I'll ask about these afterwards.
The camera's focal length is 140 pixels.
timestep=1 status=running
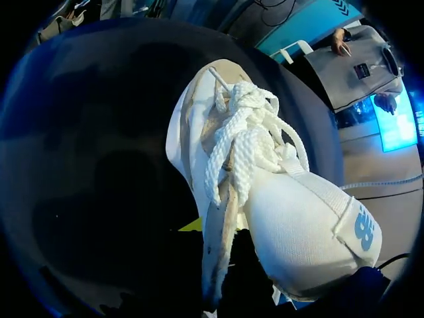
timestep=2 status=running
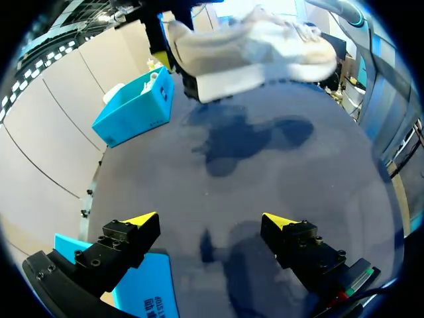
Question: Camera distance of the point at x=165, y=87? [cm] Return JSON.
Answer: {"result_cm": 51.3}

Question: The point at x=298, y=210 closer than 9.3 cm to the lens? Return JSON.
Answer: {"result": false}

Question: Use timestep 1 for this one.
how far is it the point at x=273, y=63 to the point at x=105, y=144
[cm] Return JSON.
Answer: {"result_cm": 42.3}

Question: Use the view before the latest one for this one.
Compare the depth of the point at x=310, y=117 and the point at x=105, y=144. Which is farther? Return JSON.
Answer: {"result": "point at x=310, y=117"}

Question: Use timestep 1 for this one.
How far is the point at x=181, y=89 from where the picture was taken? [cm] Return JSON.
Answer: {"result_cm": 16.6}

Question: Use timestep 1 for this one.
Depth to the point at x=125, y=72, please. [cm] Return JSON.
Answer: {"result_cm": 13.6}

